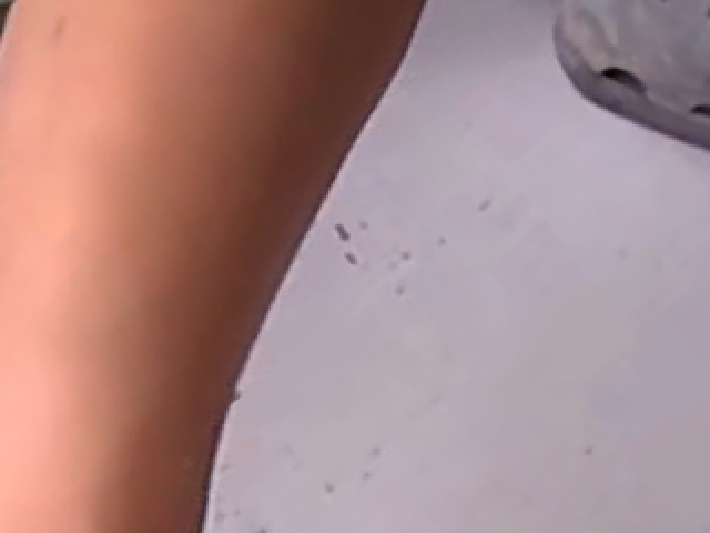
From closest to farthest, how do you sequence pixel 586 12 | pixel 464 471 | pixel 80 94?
1. pixel 80 94
2. pixel 464 471
3. pixel 586 12

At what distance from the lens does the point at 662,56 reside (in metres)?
0.585

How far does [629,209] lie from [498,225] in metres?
0.054

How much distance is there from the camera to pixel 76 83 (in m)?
0.256

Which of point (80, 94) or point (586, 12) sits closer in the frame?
point (80, 94)

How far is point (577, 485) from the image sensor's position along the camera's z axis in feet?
1.592

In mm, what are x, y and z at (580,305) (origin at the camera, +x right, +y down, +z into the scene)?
(82, 14, 538)

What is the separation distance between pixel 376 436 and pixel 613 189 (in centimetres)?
15.9

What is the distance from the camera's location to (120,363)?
228mm

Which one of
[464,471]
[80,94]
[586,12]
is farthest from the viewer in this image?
[586,12]

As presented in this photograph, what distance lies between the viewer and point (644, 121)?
1.999ft

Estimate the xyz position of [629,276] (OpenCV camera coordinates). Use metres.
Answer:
(0.102, 0.003, 0.550)

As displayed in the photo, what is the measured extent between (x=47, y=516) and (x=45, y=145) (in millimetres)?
69

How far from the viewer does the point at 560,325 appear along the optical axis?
1.739 feet

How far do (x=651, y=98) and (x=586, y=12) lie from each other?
0.044m

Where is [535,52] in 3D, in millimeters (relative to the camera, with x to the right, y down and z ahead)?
(79, -94, 636)

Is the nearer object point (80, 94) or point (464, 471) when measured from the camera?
point (80, 94)

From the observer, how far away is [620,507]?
18.90 inches

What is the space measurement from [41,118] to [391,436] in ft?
0.848

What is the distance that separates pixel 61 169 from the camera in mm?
247

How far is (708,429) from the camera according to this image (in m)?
0.505

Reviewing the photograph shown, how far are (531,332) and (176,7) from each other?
0.961 feet
